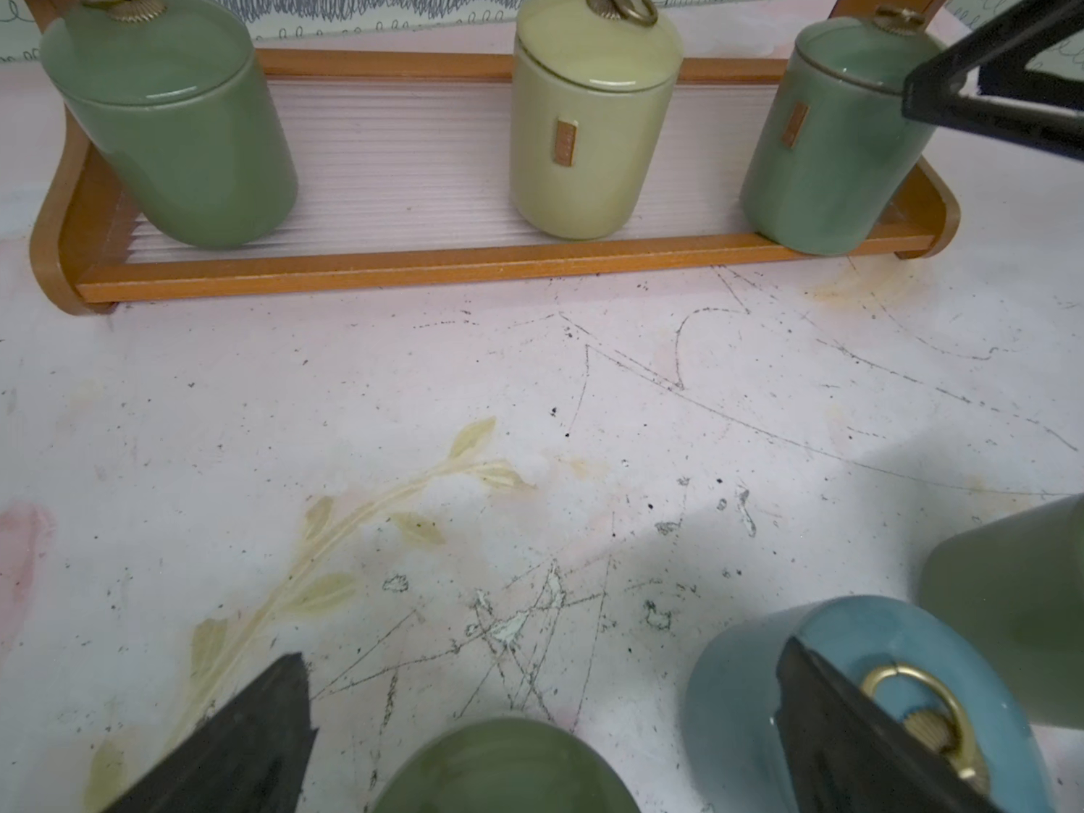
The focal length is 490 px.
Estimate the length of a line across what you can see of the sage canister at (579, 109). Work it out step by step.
Real size ≈ 7.3 cm
Edge pixels: (512, 105), (664, 115)
Size in pixels = √((664 - 512)² + (115 - 105)²) = 152 px
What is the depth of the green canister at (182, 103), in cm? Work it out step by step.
Real size ≈ 7.4 cm
Edge pixels: (104, 157), (254, 54)
Size in pixels = √((254 - 104)² + (157 - 54)²) = 182 px
Distance = focal length × real size / size in pixels = 490 × 7.4 / 182 = 19.9 cm
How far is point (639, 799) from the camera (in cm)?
18.1
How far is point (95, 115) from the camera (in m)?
0.19
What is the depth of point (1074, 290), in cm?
33.9
